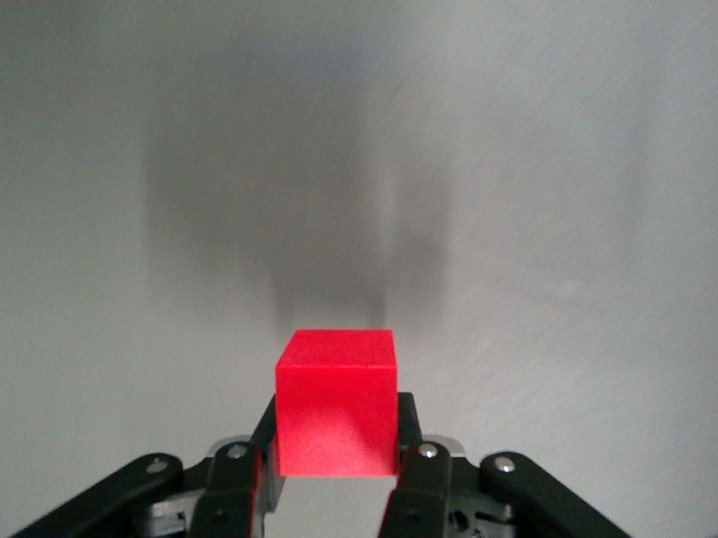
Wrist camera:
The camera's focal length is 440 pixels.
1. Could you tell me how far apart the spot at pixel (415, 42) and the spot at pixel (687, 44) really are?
4.6in
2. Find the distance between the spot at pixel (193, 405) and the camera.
9.0in
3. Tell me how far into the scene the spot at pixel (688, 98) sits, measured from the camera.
7.4in
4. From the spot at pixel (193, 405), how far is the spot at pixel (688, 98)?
10.9in
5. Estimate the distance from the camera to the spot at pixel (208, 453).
5.0in
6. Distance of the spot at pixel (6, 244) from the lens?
8.8in
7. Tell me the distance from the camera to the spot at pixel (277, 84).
7.9in
